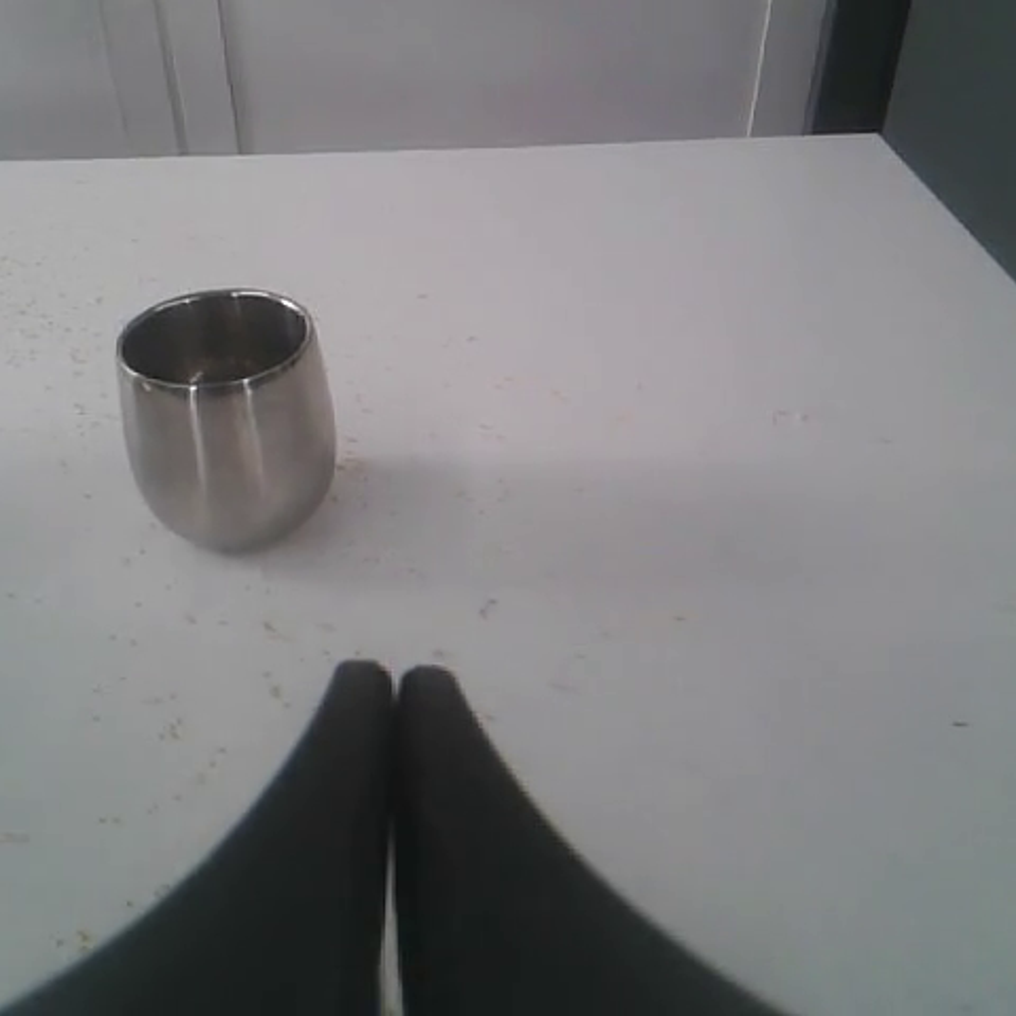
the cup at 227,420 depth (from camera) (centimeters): 35.3
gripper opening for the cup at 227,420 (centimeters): 7.5
